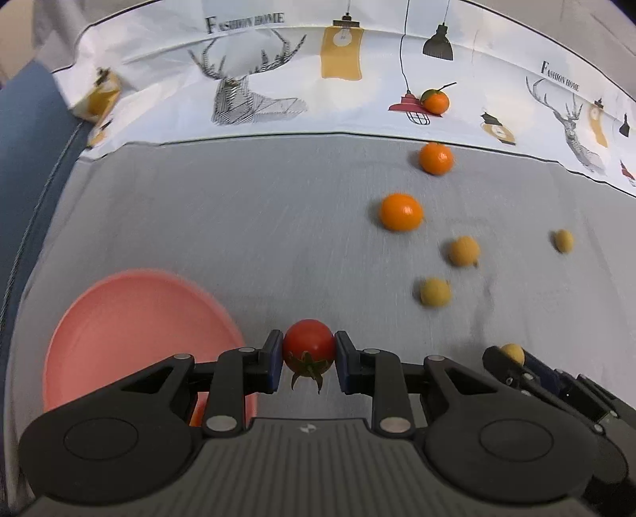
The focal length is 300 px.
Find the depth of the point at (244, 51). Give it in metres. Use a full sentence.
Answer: From the viewpoint of this photo, the point at (244, 51) is 0.338 m away.
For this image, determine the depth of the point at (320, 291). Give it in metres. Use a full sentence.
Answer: The range from the camera to the point at (320, 291) is 0.243 m.
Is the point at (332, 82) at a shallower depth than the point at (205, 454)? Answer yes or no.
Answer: No.
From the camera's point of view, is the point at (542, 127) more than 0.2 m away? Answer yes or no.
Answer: Yes.
